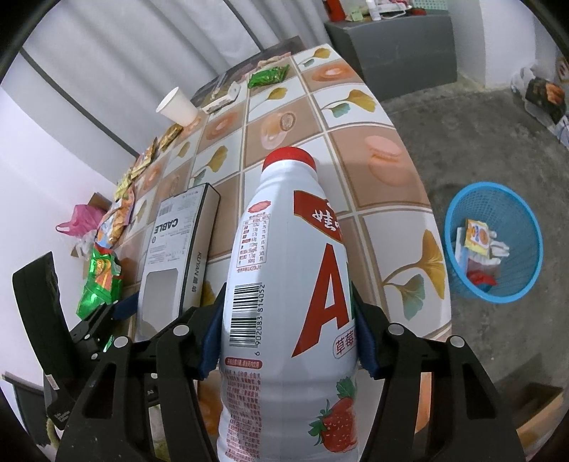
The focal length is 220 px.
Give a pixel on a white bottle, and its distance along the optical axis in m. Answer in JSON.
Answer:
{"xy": [285, 284], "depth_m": 0.079}

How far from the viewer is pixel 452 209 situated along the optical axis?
0.340 metres

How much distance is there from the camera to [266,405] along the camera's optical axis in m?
0.060

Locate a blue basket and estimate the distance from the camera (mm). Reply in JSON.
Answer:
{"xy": [459, 227], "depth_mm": 411}

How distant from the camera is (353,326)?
8.5 cm

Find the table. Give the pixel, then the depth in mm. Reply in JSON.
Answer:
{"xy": [391, 199], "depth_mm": 149}

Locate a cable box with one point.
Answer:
[178, 249]

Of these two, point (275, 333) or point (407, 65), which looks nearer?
point (275, 333)

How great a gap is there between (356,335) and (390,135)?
18.4 centimetres

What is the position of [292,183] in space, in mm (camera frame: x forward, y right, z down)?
(107, 1, -25)

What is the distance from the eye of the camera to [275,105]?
27.1cm

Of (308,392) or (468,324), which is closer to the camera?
(308,392)

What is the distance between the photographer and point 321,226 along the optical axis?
0.323 ft

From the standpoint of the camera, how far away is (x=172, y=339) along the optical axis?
6.3cm

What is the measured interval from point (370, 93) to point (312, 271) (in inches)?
9.86

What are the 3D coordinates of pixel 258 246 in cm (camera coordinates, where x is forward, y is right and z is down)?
(8.9, -1.3, 0.5)

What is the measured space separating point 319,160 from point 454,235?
44.6 centimetres

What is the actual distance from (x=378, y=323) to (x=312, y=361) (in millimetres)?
32

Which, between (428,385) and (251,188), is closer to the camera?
(428,385)

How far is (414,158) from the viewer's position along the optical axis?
64.5cm

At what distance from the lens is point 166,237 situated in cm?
19.6
